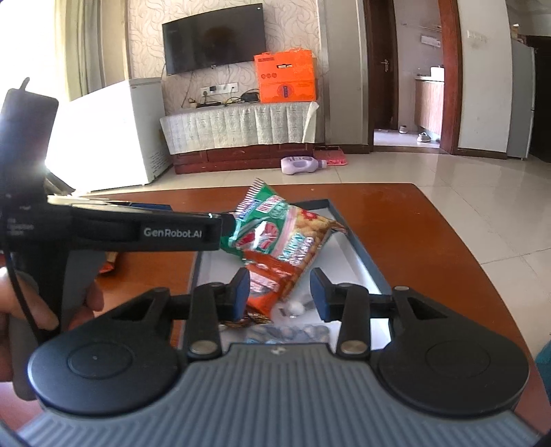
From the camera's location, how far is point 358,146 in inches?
91.33

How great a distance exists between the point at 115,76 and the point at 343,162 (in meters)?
2.638

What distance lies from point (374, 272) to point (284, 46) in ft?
7.638

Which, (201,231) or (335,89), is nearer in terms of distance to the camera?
(201,231)

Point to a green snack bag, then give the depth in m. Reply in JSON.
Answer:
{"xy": [261, 219], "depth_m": 0.288}

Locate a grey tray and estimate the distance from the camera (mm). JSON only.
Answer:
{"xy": [361, 247], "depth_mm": 267}

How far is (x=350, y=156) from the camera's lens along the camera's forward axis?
2.264 m

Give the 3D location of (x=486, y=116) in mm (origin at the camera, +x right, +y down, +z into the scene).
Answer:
(2322, -1078, 2025)

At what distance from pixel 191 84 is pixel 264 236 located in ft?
7.978

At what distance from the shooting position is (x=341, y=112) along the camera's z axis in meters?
2.190

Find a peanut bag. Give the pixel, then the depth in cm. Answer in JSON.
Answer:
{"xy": [303, 233], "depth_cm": 27.7}

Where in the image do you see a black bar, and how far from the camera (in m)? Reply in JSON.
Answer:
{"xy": [137, 233], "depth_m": 0.127}

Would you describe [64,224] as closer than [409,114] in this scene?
Yes

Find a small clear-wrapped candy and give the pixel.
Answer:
(292, 305)

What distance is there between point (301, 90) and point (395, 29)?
247.6 cm

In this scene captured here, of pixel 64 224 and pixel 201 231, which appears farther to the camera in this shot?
pixel 201 231

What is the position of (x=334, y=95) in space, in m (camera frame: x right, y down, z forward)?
(0.501, -1.048, 2.118)

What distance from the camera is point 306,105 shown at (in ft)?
5.817

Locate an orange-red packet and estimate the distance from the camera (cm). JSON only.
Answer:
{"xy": [271, 279], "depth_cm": 24.7}

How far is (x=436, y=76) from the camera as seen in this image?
8.258 ft

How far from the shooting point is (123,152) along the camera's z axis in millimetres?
1832

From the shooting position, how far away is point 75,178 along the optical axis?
197.9 centimetres

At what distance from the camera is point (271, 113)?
6.021 ft
